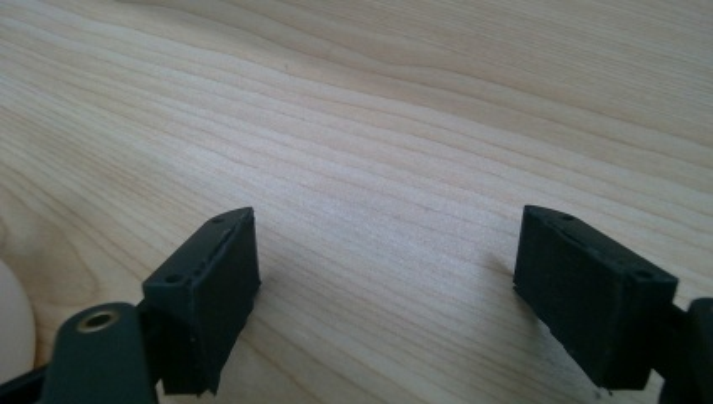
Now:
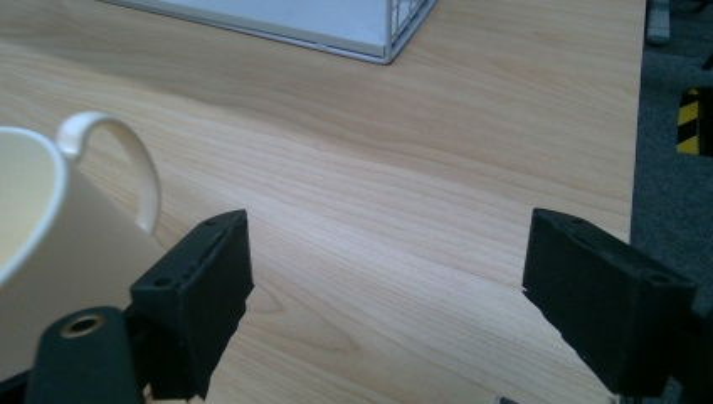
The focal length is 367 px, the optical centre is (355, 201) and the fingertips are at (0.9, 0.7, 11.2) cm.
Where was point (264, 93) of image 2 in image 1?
out of view
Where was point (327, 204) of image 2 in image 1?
[302, 164]
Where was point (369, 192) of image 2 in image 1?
[373, 146]
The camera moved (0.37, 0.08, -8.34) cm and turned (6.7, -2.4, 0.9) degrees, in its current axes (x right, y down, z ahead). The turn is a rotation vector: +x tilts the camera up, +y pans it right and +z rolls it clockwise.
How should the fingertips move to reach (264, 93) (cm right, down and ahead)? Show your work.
In image 1: out of view, so can't triangulate
Estimated depth ≈ 27.3 cm
Right of the camera = (x - centre x) × depth / focal length = (264 - 355) × 27.3 / 367 = -6.8 cm
Down from the camera = (y - centre y) × depth / focal length = (93 - 201) × 27.3 / 367 = -8.0 cm
From the fingertips = (right, down, depth) - fingertips = (-6.8, -8.0, 27.3) - (0.9, 0.7, 11.2) = (-7.7, -8.7, 16.1) cm
If I closed now, would that point be between the fingertips? no
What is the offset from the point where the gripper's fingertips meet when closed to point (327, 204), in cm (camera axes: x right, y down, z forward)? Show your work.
In image 1: (302, 164)
Lens distortion: small
With the camera's turn undone = (302, 164) rotated by (-6.7, 2.4, -0.9) degrees = (318, 208)
Parallax in x = 318 - 327 = -9 px, too small to triangulate
Estimated depth ≈ 21.0 cm
Right of the camera = (x - centre x) × depth / focal length = (327 - 355) × 21.0 / 367 = -1.6 cm
Down from the camera = (y - centre y) × depth / focal length = (204 - 201) × 21.0 / 367 = 0.2 cm
From the fingertips = (right, down, depth) - fingertips = (-1.6, 0.2, 21.0) - (0.9, 0.7, 11.2) = (-2.5, -0.5, 9.8) cm
If I closed now, would that point be between the fingertips? no
